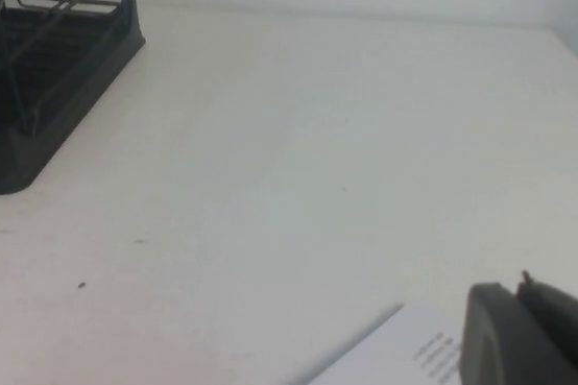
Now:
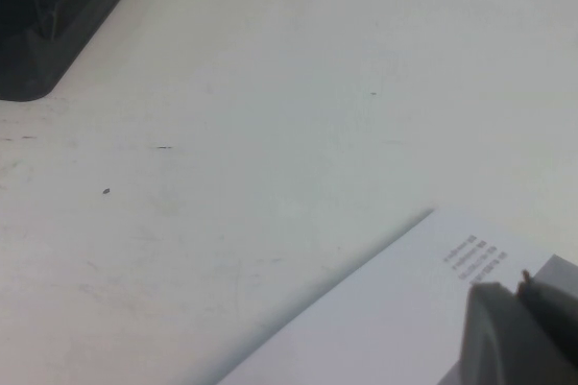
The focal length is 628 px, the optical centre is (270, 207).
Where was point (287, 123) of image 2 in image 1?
[260, 217]
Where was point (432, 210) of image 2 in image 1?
[400, 305]
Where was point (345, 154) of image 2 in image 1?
[317, 249]
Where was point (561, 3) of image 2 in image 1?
[517, 103]
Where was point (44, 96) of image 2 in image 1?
[23, 190]
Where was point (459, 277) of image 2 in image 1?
[428, 375]
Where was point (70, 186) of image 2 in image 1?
[45, 281]
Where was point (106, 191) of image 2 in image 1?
[82, 285]
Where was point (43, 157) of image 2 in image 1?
[19, 251]
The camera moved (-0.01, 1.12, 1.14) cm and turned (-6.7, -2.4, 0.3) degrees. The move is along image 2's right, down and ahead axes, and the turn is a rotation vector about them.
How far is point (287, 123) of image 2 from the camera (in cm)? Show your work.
In image 1: (260, 217)
Lens distortion: small
Corrected for the turn = (260, 217) rotated by (6.7, 2.4, -0.3) degrees = (286, 143)
Disparity in y = 143 - 123 = 20 px
Pixels from centre = 143 - 207 = -64 px
Depth = (focal length * move down - pixels from centre * move ahead) / disparity = (628 * 1.12 - (-64) * 1.14) / 20 = (703.36 - (-72.96)) / 20 = 776.32 / 20 = 38.8 cm
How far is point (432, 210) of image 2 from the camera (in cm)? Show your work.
In image 1: (400, 305)
Lens distortion: small
Corrected for the turn = (400, 305) rotated by (6.7, 2.4, -0.3) degrees = (426, 231)
Disparity in y = 231 - 210 = 21 px
Pixels from centre = 231 - 207 = 24 px
Depth = (focal length * move down - pixels from centre * move ahead) / disparity = (628 * 1.12 - 24 * 1.14) / 21 = (703.36 - 27.36) / 21 = 676 / 21 = 32.2 cm
